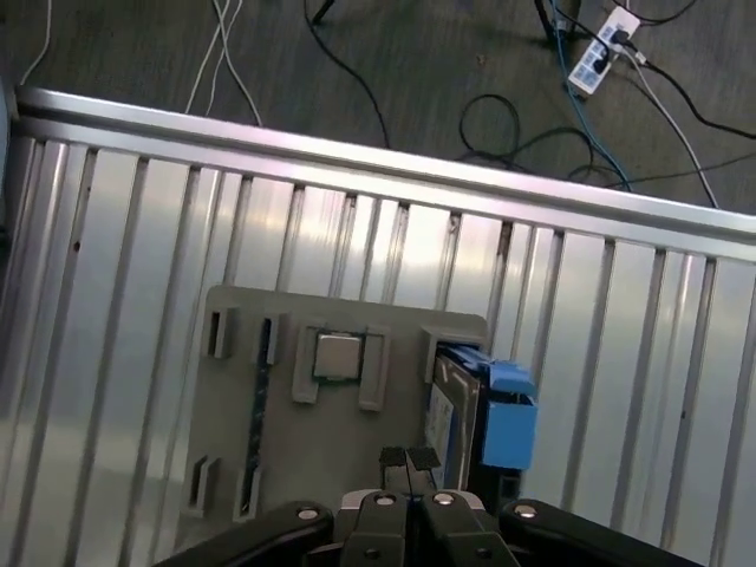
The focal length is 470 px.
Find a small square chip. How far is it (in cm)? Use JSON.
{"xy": [339, 357], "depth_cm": 33.2}
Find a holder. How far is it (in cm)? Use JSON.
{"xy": [294, 436], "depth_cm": 34.0}
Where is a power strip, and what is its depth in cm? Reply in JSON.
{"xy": [598, 53], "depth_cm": 118.4}
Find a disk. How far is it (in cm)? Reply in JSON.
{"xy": [458, 398], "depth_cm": 22.3}
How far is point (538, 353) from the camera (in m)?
0.355
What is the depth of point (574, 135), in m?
1.203
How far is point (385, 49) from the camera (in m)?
1.199
